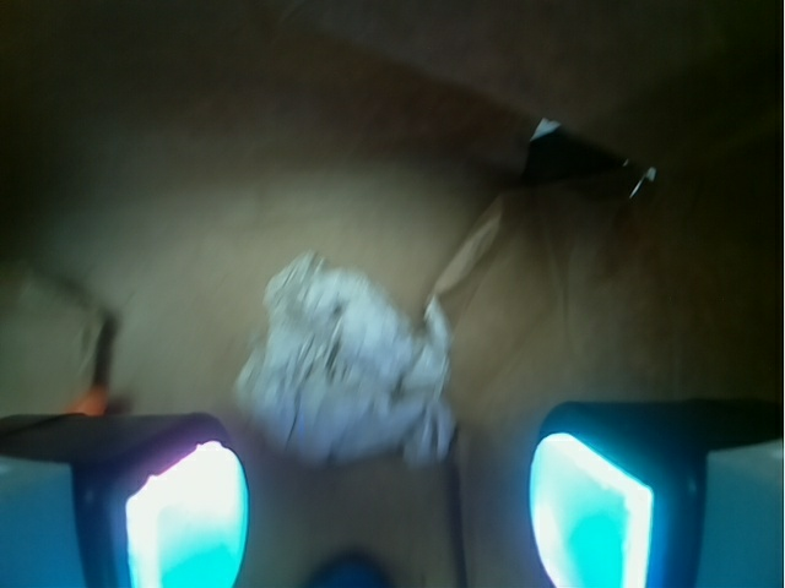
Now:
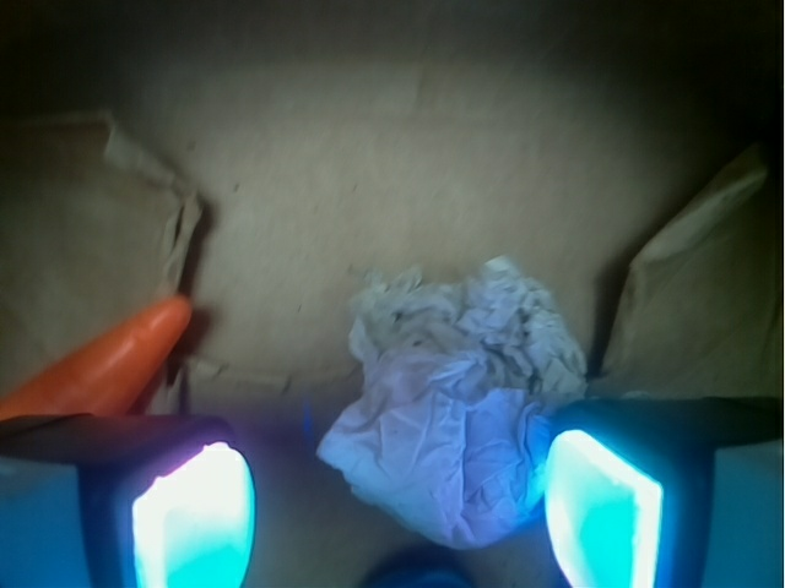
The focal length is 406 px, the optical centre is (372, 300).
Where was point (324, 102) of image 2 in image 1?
[189, 221]
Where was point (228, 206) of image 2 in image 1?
[127, 311]
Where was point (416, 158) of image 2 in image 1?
[266, 250]
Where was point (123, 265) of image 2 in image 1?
[48, 372]
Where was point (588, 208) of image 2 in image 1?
[401, 262]
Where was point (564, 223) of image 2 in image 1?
[386, 276]
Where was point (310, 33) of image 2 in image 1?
[169, 174]
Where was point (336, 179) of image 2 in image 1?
[208, 276]
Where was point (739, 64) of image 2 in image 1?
[489, 136]
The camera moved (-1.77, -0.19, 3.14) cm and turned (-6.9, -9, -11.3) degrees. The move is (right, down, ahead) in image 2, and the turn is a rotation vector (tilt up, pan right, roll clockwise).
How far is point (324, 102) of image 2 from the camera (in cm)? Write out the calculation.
Same point in image 1: (189, 221)
Lens distortion: small
Corrected for the turn = (189, 221) rotated by (6.9, 9, 11.3) degrees = (279, 147)
Shift in x = 279 − 324 = -45 px
Pixels from centre = 279 − 372 = -93 px
Depth = (focal length × move right − pixels from centre × move ahead) / shift = (406 × (-1.77) − (-93) × 3.14) / (-45) = (-718.62 − (-292.02)) / (-45) = -426.6 / (-45) = 9.5 cm
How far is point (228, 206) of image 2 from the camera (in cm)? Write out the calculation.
Same point in image 1: (127, 311)
Lens distortion: too large to triangulate
Depth by eye ≈ 9.1 cm
